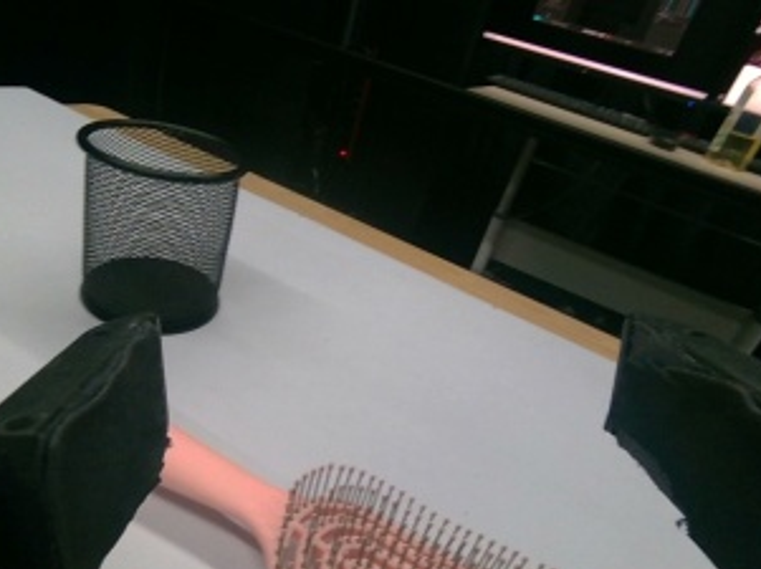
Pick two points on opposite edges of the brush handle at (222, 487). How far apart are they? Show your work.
True size ≈ 2.0 cm
Opposite edges: (211, 506), (237, 462)
Size in pixels = √((237 − 211)² + (506 − 462)²) = 51 px
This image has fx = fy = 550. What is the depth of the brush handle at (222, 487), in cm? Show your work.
Distance = focal length × true size ÷ size in pixels = 550 × 2.0 ÷ 51 = 21.6 cm
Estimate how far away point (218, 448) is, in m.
0.255
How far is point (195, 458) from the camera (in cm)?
23.0
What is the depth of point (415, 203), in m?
1.854
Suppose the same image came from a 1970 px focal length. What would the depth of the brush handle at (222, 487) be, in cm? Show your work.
Distance = focal length × true size ÷ size in pixels = 1970 × 2.0 ÷ 51 = 77.3 cm
